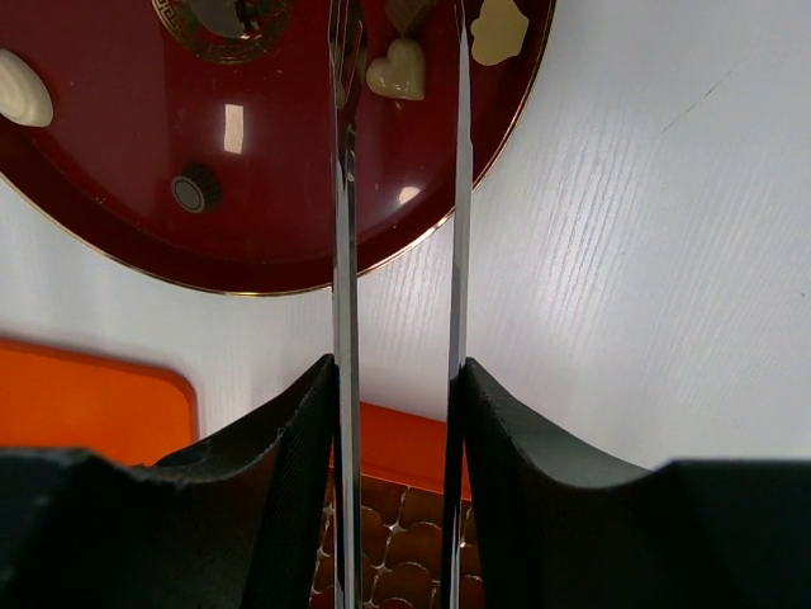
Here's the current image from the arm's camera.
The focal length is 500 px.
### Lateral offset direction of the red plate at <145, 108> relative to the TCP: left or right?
My answer: left.

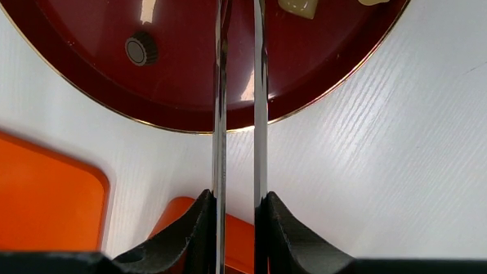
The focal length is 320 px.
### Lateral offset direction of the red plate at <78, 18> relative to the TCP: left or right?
My answer: left.

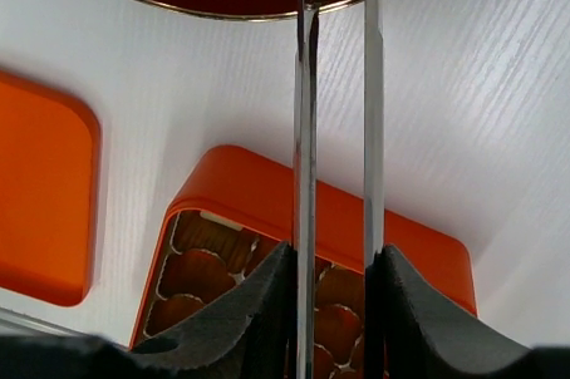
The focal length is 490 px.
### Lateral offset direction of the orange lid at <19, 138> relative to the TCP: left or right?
My answer: left.

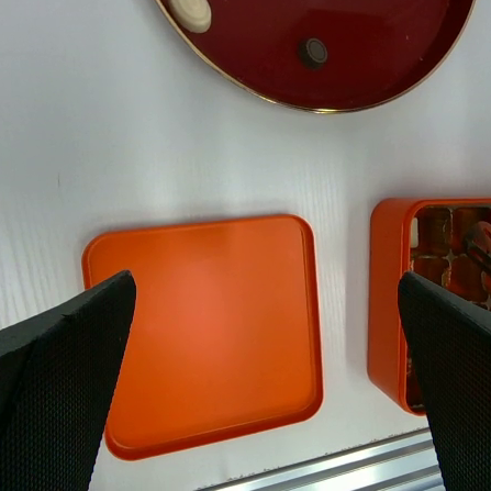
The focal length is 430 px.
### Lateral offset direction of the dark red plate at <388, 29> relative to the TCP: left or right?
My answer: right.

